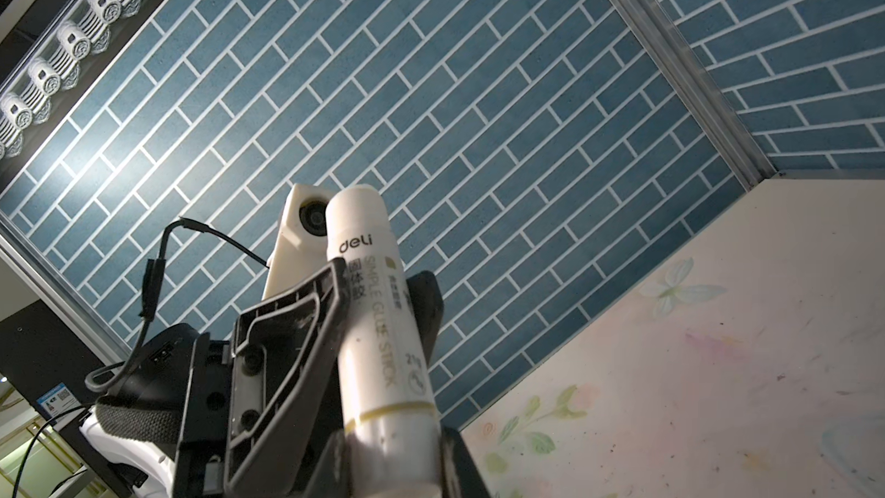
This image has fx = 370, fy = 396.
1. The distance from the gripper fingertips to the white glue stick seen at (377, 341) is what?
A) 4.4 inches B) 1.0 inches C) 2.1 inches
B)
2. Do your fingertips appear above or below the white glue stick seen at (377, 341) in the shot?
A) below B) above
A)
